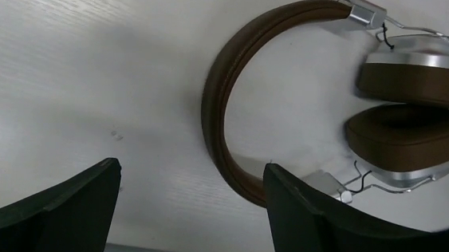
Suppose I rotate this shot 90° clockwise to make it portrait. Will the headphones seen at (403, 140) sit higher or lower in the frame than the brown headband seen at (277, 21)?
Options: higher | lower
lower
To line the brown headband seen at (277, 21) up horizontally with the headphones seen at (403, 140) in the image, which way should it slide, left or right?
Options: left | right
right
